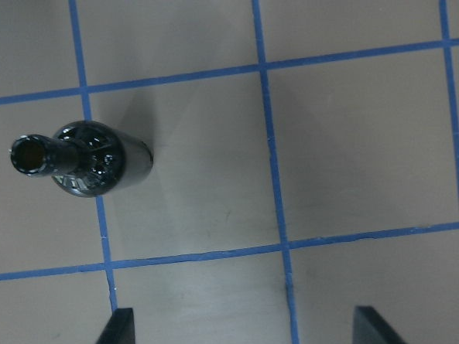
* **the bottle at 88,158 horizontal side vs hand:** Left
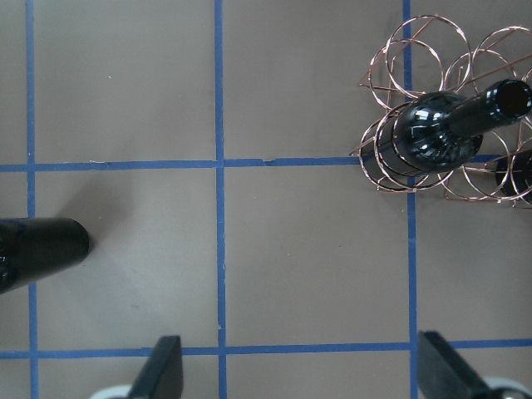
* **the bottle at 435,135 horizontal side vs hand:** Right
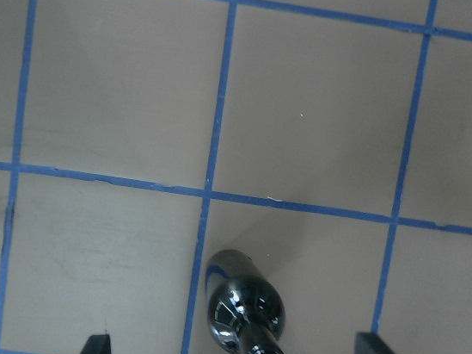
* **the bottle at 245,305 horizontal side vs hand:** Right
